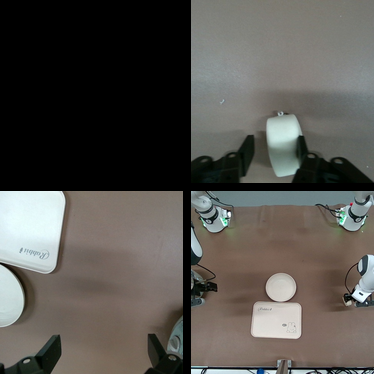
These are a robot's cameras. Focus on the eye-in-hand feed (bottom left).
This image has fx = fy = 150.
the tray seen at 22,229 along-axis offset from the fingertips ... 25.4 cm
the tray seen at 22,229 lateral offset relative to the gripper ... 23.4 cm left
lateral gap from the gripper to the plate seen at 4,294 ... 31.6 cm left
in-hand camera vertical offset from the tool axis to the tray seen at 22,229 ... 17.7 cm up
